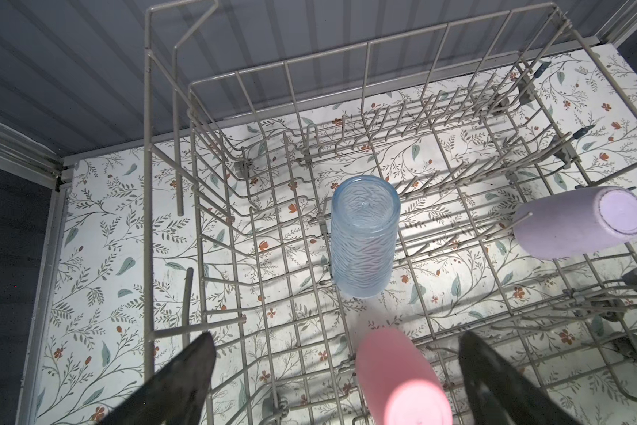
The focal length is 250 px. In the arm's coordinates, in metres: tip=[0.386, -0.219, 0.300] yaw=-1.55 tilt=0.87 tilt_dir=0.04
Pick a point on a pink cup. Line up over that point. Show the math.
Pink cup: at (398, 380)
Where the gripper would land: (340, 323)
Error right in the image ~ 0.050 m
Error up in the image ~ -0.039 m
Image right, in the arm's axes = (cos(yaw), sin(yaw)) = (cos(-1.55), sin(-1.55)) = (0.021, -1.000)
Image up, in the arm's axes = (-sin(yaw), cos(yaw)) = (1.000, 0.021)
Move = error right * image right + error up * image up = 0.050 * (0.021, -1.000) + (-0.039) * (1.000, 0.021) = (-0.038, -0.051) m
New position = tip + move = (0.386, -0.219) + (-0.038, -0.051) = (0.348, -0.270) m
Distance to move = sqrt((-0.038)**2 + (-0.051)**2) = 0.064 m
Lined up to begin with (within 0.02 m)? 0.064 >= 0.02, so no
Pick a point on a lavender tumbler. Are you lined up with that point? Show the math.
Lavender tumbler: at (585, 220)
Where the gripper would land: (340, 323)
Error right in the image ~ 0.259 m
Error up in the image ~ 0.095 m
Image right, in the arm's axes = (cos(yaw), sin(yaw)) = (cos(-1.55), sin(-1.55)) = (0.021, -1.000)
Image up, in the arm's axes = (-sin(yaw), cos(yaw)) = (1.000, 0.021)
Move = error right * image right + error up * image up = 0.259 * (0.021, -1.000) + 0.095 * (1.000, 0.021) = (0.100, -0.257) m
New position = tip + move = (0.386, -0.219) + (0.100, -0.257) = (0.486, -0.476) m
Distance to move = sqrt(0.100**2 + (-0.257)**2) = 0.276 m
Lined up (within 0.02 m)? 0.276 >= 0.02, so no
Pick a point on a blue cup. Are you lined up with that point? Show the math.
Blue cup: at (366, 204)
Where the gripper would land: (340, 323)
Error right in the image ~ 0.026 m
Error up in the image ~ 0.098 m
Image right, in the arm's axes = (cos(yaw), sin(yaw)) = (cos(-1.55), sin(-1.55)) = (0.021, -1.000)
Image up, in the arm's axes = (-sin(yaw), cos(yaw)) = (1.000, 0.021)
Move = error right * image right + error up * image up = 0.026 * (0.021, -1.000) + 0.098 * (1.000, 0.021) = (0.099, -0.024) m
New position = tip + move = (0.386, -0.219) + (0.099, -0.024) = (0.485, -0.243) m
Distance to move = sqrt(0.099**2 + (-0.024)**2) = 0.102 m
Lined up (within 0.02 m)? 0.102 >= 0.02, so no
